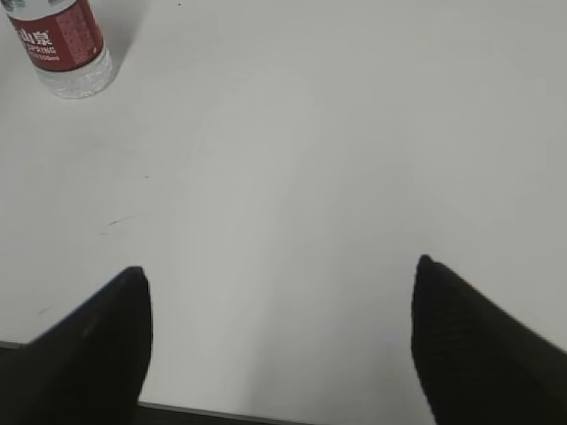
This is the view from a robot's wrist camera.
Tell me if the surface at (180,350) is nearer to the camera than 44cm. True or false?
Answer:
true
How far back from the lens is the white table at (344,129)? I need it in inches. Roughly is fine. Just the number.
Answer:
17
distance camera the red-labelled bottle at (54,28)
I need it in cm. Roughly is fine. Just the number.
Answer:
37
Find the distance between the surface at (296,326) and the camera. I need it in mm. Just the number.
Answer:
338
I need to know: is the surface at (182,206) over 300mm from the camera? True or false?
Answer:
true
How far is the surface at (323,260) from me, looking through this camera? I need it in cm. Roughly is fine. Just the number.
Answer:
36
